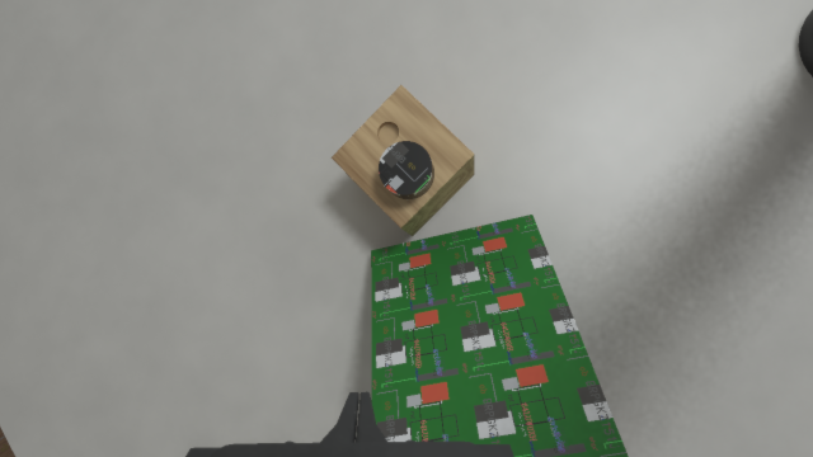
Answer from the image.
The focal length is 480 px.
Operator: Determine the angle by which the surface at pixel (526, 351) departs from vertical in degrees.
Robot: 47
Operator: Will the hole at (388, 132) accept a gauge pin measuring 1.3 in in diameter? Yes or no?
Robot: no
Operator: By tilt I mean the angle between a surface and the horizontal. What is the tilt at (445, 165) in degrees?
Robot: 0
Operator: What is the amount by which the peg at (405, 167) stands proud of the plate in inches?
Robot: 0.9
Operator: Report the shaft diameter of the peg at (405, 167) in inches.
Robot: 1.6
